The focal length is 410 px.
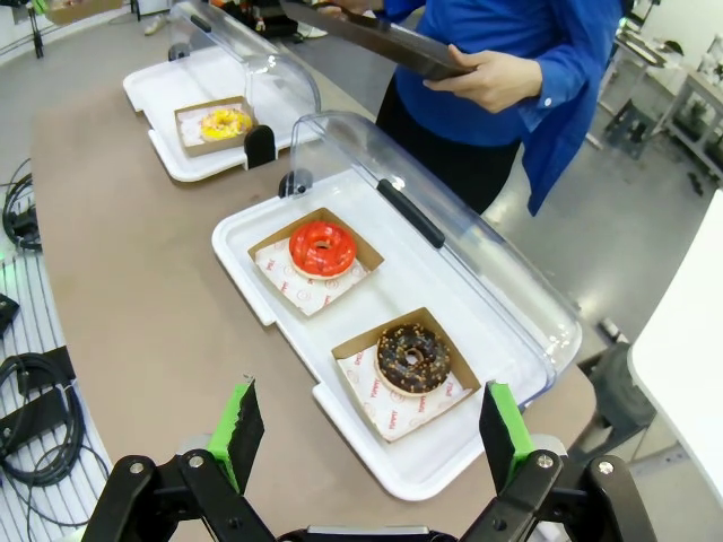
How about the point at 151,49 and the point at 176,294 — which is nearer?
the point at 176,294

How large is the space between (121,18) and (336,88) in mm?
2322

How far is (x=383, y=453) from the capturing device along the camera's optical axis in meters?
0.423

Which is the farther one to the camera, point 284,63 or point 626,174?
point 626,174

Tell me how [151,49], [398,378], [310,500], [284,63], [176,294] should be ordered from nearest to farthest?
[310,500] → [398,378] → [176,294] → [284,63] → [151,49]

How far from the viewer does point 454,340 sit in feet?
1.775

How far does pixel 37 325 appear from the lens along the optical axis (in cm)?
58.4

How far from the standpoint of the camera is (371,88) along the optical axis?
2.555 m

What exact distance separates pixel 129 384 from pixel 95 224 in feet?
0.937

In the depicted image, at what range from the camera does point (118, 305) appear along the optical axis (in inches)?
19.30

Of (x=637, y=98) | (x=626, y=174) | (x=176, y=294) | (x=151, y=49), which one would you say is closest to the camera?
(x=176, y=294)

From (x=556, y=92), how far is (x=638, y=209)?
101.90 inches

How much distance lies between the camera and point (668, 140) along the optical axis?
3300 millimetres

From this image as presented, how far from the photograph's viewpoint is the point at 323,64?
2665mm

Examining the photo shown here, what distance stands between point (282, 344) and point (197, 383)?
11.8cm

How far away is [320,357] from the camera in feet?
1.620

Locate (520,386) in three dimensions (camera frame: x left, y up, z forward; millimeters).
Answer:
(-213, -144, 509)

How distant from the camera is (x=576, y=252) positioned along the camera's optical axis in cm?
203.0

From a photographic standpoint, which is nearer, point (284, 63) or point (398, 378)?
point (398, 378)

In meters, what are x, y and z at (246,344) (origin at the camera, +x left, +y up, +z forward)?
(0.144, -0.081, 0.494)

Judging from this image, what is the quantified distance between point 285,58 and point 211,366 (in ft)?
1.579

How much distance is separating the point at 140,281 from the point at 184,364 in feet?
0.477

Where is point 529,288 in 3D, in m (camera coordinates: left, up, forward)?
(-0.169, -0.009, 0.391)
